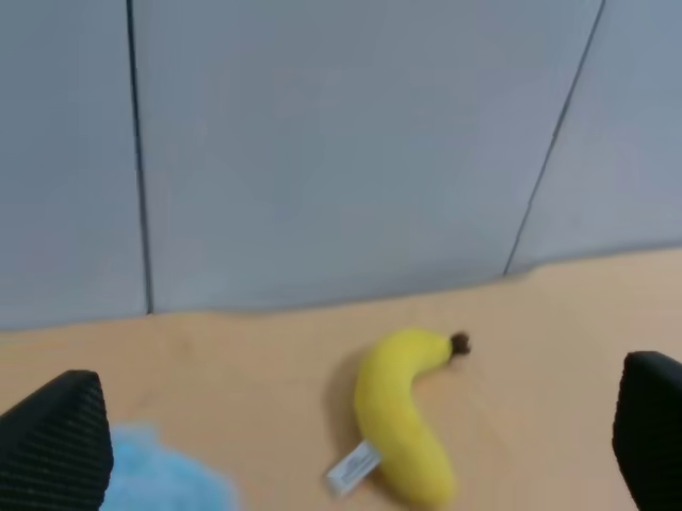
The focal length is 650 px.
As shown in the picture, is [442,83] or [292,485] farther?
[442,83]

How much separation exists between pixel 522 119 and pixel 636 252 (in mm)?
310

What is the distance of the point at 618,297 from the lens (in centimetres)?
72.8

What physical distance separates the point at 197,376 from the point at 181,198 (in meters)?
0.148

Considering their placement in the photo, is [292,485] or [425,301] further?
[425,301]

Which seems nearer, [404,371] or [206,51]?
[206,51]

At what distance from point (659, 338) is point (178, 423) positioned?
490mm

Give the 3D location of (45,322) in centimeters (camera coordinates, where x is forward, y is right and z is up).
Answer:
(57.0, -25.9, -5.7)

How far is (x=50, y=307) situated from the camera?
0.562 metres

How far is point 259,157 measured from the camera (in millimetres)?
531

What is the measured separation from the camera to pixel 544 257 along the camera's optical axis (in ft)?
2.500

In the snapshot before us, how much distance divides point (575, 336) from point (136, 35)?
0.491 meters

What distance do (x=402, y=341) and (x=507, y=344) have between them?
0.139 meters

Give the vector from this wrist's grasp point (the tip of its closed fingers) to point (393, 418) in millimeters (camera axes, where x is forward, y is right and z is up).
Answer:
(365, 33, -93)

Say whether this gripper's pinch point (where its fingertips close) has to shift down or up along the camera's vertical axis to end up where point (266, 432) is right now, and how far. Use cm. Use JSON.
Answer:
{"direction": "down", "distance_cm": 10.9}

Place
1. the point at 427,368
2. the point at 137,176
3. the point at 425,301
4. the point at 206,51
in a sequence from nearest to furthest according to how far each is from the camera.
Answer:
the point at 206,51 < the point at 137,176 < the point at 427,368 < the point at 425,301

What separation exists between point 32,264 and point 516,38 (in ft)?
1.426

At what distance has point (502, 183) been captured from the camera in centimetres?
65.3

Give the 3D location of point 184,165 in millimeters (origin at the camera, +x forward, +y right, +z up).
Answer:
(513, -125, 72)

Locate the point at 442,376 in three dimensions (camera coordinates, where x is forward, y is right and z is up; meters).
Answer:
(0.587, 0.089, -0.108)

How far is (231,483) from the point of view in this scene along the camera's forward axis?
0.469m

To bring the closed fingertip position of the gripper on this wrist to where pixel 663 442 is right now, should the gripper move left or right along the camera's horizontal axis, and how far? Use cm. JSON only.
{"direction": "right", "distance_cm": 4.7}

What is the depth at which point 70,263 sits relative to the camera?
1.770ft

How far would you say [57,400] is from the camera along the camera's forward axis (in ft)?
0.335

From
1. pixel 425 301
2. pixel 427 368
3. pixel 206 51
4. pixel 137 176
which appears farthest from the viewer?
pixel 425 301

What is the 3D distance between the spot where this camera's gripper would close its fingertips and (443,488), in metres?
0.381

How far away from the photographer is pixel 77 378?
0.362 ft
